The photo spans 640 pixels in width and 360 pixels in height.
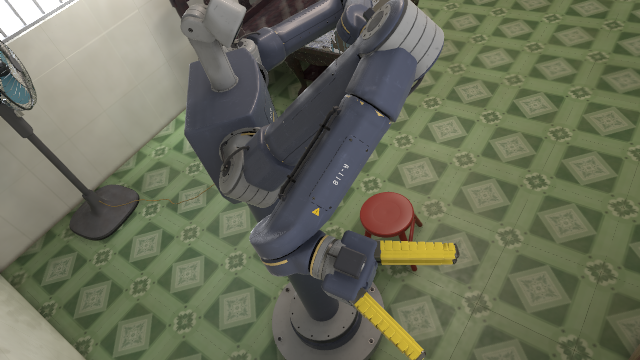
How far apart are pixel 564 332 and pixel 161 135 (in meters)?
2.892

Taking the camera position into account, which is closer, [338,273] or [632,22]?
[338,273]

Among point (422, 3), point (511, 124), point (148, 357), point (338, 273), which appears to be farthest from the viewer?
point (422, 3)

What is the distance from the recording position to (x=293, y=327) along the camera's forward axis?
192.1 centimetres

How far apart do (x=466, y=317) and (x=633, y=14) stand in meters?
2.653

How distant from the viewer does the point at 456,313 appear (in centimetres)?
190.4

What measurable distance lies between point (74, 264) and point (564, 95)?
3219 mm

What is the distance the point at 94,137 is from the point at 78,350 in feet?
4.616

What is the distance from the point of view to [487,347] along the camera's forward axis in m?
1.784

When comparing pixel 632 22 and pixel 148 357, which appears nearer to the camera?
pixel 148 357

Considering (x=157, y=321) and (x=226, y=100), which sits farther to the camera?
(x=157, y=321)

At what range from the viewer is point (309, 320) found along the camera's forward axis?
74.16 inches

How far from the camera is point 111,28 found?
2.768m

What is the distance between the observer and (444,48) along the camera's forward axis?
127.32 inches

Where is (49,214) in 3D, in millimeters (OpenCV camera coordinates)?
(-1806, 230, 2815)

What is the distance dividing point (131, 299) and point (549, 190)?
233.4cm

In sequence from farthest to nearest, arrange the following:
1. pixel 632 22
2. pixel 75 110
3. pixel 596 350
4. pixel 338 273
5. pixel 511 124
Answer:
pixel 632 22 > pixel 75 110 > pixel 511 124 > pixel 596 350 > pixel 338 273

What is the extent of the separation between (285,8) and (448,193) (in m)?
1.987

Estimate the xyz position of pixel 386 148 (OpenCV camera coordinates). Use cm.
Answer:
(42.1, -20.0, 267.2)

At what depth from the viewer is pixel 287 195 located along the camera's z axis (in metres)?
0.608

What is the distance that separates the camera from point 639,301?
5.822ft

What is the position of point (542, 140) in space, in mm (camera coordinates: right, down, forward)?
(1291, -229, 2446)

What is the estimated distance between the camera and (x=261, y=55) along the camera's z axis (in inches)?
48.87
